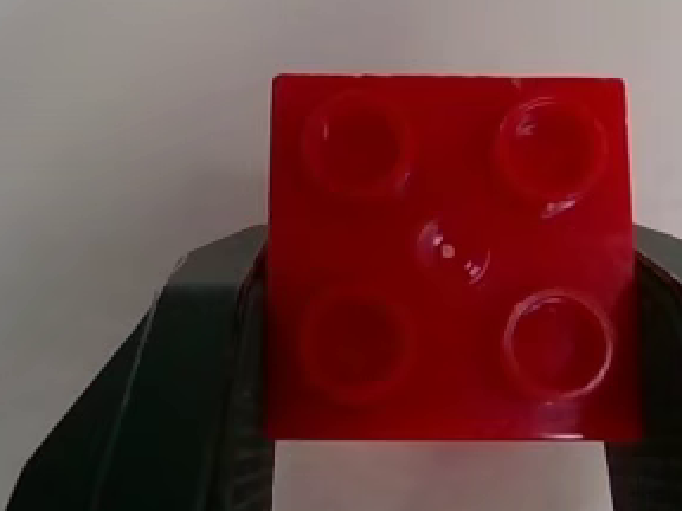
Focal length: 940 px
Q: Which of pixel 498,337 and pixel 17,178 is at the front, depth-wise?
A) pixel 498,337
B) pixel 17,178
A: A
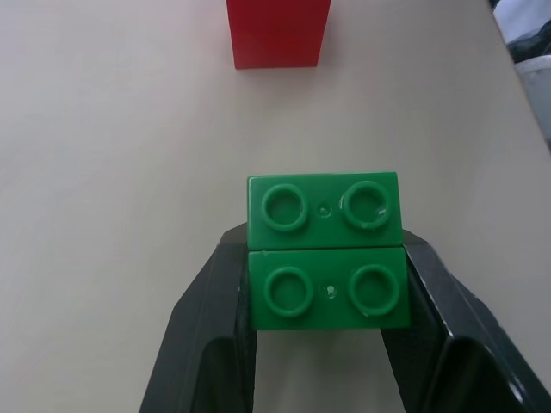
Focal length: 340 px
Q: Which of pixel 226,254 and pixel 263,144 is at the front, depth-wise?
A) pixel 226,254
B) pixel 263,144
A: A
